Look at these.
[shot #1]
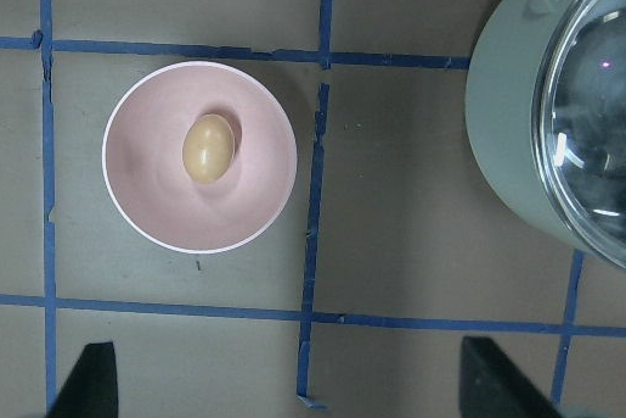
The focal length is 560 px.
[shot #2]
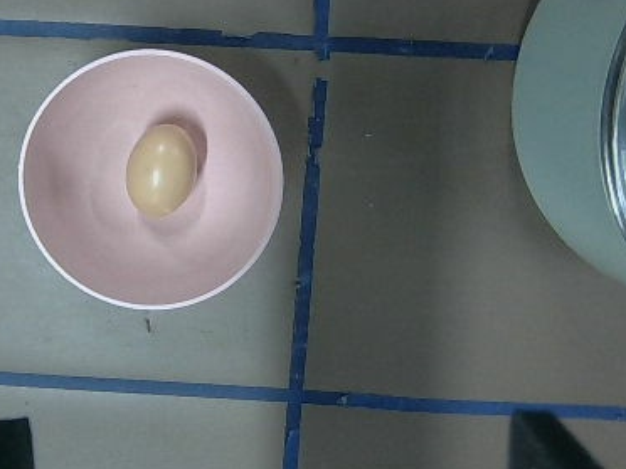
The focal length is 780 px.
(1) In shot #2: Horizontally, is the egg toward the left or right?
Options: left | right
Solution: left
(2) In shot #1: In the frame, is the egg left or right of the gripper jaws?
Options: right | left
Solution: left
